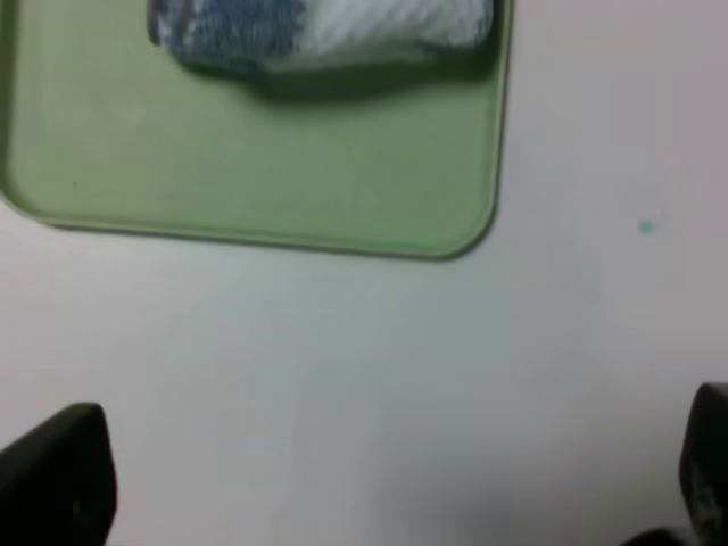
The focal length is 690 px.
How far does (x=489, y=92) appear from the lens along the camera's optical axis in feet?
1.240

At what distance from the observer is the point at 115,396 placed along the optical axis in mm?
373

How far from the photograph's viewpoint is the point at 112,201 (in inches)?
14.69

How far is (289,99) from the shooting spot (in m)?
0.375

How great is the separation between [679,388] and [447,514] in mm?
144

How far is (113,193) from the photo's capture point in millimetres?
373

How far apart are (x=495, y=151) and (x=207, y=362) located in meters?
0.193

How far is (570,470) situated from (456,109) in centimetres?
20.6

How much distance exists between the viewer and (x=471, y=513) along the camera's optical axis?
377 mm

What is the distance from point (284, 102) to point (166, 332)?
0.139 meters

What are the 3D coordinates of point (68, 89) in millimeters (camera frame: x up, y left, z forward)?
(97, 157, 373)

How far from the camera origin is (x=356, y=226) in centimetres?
37.6

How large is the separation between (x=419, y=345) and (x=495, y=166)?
105 mm

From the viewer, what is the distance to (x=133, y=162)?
0.373 meters

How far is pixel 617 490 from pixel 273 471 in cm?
18.7

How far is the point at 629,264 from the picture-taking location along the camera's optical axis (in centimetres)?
38.1

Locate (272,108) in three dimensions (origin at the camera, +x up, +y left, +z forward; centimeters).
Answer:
(8.8, 4.9, 37.5)

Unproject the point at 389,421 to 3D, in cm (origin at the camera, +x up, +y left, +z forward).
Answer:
(-8.2, -1.5, 37.7)
